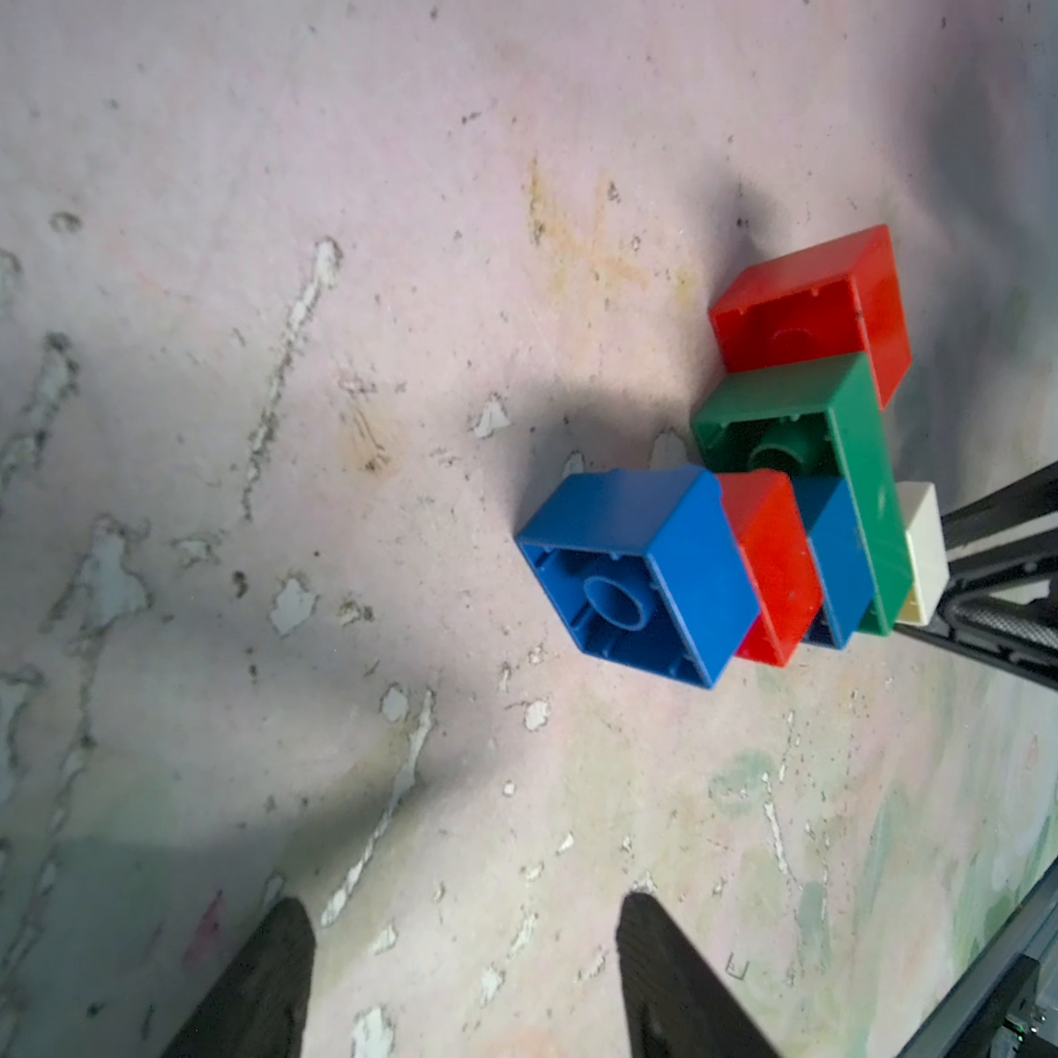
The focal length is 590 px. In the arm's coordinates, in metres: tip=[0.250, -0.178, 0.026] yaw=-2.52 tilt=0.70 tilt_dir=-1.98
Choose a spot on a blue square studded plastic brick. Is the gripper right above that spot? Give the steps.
Blue square studded plastic brick: at (631, 548)
Where the gripper would land: (412, 854)
Error right in the image ≈ 0.025 m
Error up in the image ≈ 0.052 m
Image right, in the arm's axes = (cos(yaw), sin(yaw)) = (cos(-2.52), sin(-2.52)) = (-0.813, -0.582)
Image up, in the arm's axes = (-sin(yaw), cos(yaw)) = (0.582, -0.813)
Move = error right × image right + error up × image up = 0.025 × (-0.813, -0.582) + 0.052 × (0.582, -0.813) = (0.010, -0.057) m
New position = tip + move = (0.250, -0.178) + (0.010, -0.057) = (0.260, -0.235) m
Distance to move = √(0.010² + (-0.057)²) = 0.058 m
Lined up (within 0.02 m)? 0.058 ≥ 0.02, so no
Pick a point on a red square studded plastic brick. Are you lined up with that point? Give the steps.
Red square studded plastic brick: at (808, 306)
Where the gripper would land: (412, 854)
Error right in the image ≈ 0.084 m
Error up in the image ≈ 0.096 m
Image right, in the arm's axes = (cos(yaw), sin(yaw)) = (cos(-2.52), sin(-2.52)) = (-0.813, -0.582)
Image up, in the arm's axes = (-sin(yaw), cos(yaw)) = (0.582, -0.813)
Move = error right × image right + error up × image up = 0.084 × (-0.813, -0.582) + 0.096 × (0.582, -0.813) = (-0.012, -0.127) m
New position = tip + move = (0.250, -0.178) + (-0.012, -0.127) = (0.238, -0.305) m
Distance to move = √((-0.012)² + (-0.127)²) = 0.128 m
Lined up (within 0.02 m)? 0.128 ≥ 0.02, so no
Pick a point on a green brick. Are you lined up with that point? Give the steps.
Green brick: at (795, 416)
Where the gripper would land: (412, 854)
Error right in the image ≈ 0.079 m
Error up in the image ≈ 0.075 m
Image right, in the arm's axes = (cos(yaw), sin(yaw)) = (cos(-2.52), sin(-2.52)) = (-0.813, -0.582)
Image up, in the arm's axes = (-sin(yaw), cos(yaw)) = (0.582, -0.813)
Move = error right × image right + error up × image up = 0.079 × (-0.813, -0.582) + 0.075 × (0.582, -0.813) = (-0.021, -0.107) m
New position = tip + move = (0.250, -0.178) + (-0.021, -0.107) = (0.229, -0.285) m
Distance to move = √((-0.021)² + (-0.107)²) = 0.109 m
Lined up (within 0.02 m)? 0.109 ≥ 0.02, so no
